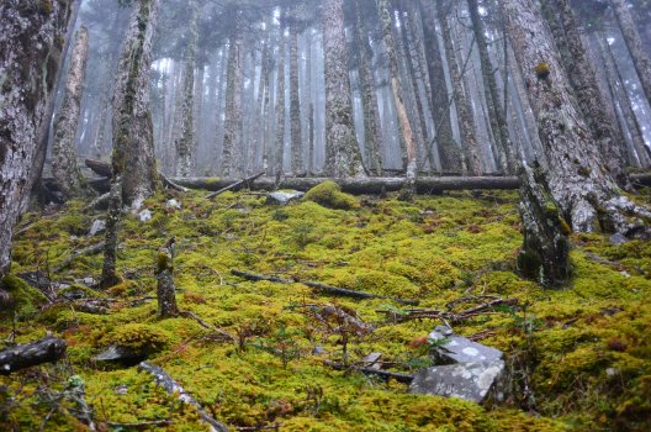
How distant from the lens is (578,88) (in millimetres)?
9978

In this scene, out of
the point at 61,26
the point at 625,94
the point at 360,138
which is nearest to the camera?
the point at 61,26

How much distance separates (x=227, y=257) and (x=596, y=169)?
245 inches

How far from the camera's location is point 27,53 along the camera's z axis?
13.0ft

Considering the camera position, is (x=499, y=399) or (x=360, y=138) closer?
(x=499, y=399)

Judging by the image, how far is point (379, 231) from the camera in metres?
7.45

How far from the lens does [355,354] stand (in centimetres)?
314

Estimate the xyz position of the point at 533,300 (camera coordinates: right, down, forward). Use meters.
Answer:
(1.92, 0.78, 3.91)

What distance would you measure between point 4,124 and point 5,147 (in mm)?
225

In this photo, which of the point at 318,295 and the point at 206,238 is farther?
the point at 206,238

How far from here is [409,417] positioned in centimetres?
221

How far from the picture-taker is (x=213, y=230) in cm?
804

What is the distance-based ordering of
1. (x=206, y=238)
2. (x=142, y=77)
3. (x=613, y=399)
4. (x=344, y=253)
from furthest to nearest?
(x=142, y=77) > (x=206, y=238) > (x=344, y=253) > (x=613, y=399)

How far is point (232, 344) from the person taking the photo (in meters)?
3.15

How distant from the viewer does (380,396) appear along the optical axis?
244 centimetres

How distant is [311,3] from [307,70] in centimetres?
1504

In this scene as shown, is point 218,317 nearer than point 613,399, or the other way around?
point 613,399

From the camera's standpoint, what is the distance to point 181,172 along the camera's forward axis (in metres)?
13.6

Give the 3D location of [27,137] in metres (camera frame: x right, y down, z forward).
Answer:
(-2.97, -0.78, 3.96)

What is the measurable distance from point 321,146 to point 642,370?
41.6m

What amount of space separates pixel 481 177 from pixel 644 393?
8.88 m

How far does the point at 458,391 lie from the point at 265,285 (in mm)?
2932

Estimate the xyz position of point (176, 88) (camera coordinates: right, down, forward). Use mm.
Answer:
(-10862, -9320, 29360)
